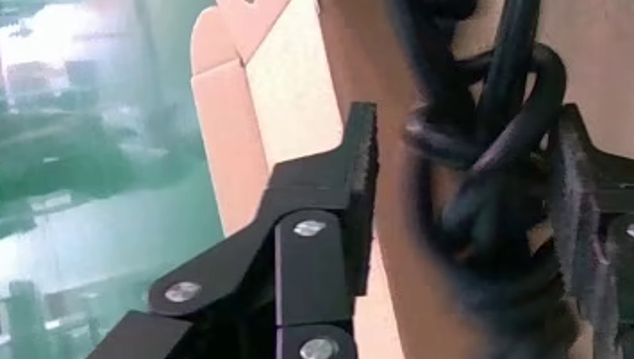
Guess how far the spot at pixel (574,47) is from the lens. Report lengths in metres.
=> That's 0.242 metres.
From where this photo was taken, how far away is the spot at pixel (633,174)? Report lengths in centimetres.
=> About 13.4 centimetres from the camera.
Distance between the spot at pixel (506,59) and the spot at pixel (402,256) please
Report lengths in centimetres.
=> Best guess: 13.2 centimetres.
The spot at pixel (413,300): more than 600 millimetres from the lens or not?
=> no
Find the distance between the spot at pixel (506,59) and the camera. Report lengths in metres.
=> I'd say 0.148 metres.
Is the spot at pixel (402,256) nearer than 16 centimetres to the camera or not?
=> no
